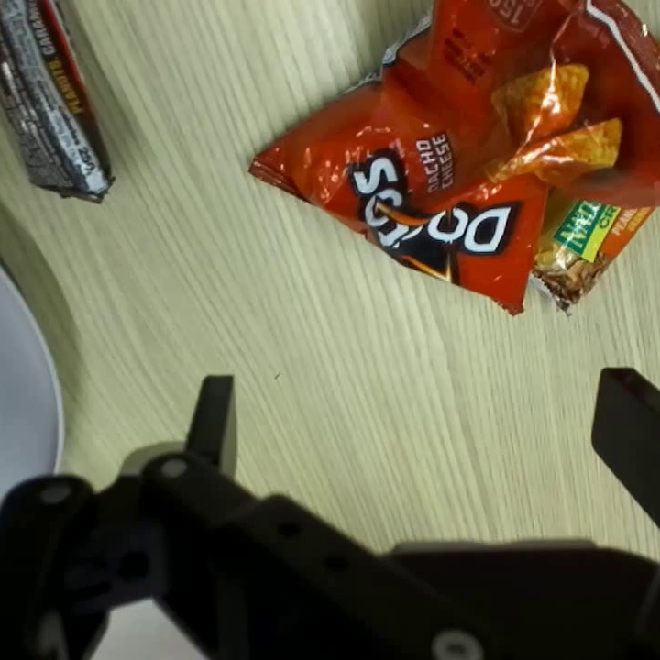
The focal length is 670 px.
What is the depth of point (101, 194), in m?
0.255
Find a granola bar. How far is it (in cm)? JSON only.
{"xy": [587, 228], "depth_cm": 29.8}
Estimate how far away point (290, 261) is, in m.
0.307
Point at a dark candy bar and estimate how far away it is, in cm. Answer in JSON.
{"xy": [36, 93], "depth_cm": 22.9}
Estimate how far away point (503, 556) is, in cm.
9.2
